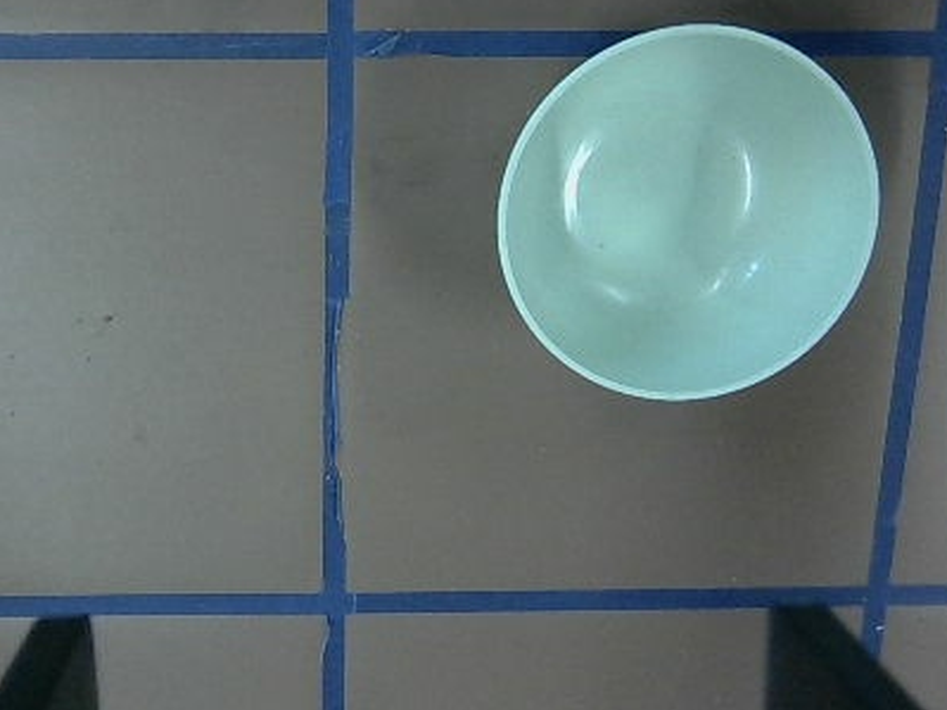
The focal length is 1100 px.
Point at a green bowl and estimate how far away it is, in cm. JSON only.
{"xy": [687, 217], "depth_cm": 44.3}
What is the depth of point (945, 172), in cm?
44.4
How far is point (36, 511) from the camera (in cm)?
47.0
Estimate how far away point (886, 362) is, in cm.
46.2
